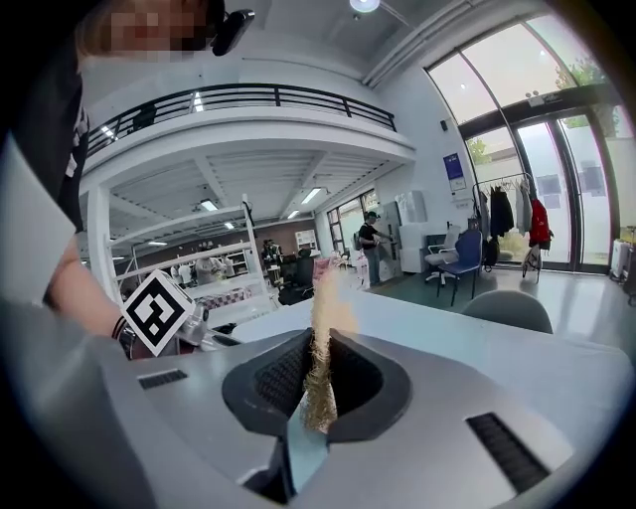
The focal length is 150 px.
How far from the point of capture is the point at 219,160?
72.63 inches

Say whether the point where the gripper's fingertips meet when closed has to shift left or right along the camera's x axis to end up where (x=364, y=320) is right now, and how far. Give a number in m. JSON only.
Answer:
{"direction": "right", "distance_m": 0.155}

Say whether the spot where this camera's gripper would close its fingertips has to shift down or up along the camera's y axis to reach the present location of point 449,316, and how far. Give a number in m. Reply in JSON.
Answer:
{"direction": "down", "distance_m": 0.141}

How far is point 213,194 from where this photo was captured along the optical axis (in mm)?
2809

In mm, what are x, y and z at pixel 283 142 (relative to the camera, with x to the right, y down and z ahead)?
(-500, -1459, 1653)

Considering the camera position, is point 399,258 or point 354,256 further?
point 354,256

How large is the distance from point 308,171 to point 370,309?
10.326 feet

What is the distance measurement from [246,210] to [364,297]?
151.4 centimetres

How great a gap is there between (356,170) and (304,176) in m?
1.445

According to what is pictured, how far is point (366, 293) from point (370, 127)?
2818mm

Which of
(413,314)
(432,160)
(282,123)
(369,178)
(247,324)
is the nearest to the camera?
(413,314)

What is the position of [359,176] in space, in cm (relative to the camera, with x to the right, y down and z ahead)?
(109.6, -229.7, 404.4)

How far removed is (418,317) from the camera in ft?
1.362

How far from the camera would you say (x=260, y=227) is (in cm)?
453.9

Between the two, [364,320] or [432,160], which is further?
[432,160]

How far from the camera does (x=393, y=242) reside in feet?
10.670

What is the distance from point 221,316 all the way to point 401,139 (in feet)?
14.652

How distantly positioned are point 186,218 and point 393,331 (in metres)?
1.984

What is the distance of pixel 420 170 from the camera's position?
2.649 meters

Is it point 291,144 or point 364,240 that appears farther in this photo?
point 364,240

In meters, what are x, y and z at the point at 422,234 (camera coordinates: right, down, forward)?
(2.022, -0.406, 2.656)

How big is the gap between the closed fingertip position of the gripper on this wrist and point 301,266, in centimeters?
240.0

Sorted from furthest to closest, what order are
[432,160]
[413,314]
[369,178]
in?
1. [369,178]
2. [432,160]
3. [413,314]

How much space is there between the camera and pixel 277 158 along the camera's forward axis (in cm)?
234.2

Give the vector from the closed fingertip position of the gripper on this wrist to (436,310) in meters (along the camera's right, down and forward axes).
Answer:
(0.396, 0.138, 0.310)

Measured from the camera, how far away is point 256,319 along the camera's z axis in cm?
65.0

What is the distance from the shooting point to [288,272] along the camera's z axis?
3.154 metres
